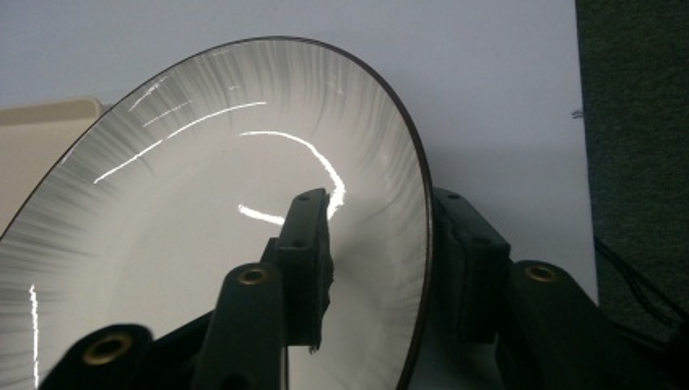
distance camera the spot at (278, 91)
14.7cm

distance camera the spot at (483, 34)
14.4cm

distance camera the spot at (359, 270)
11.0cm

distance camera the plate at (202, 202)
15.7cm

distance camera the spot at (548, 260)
10.0cm

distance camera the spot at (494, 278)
6.8cm

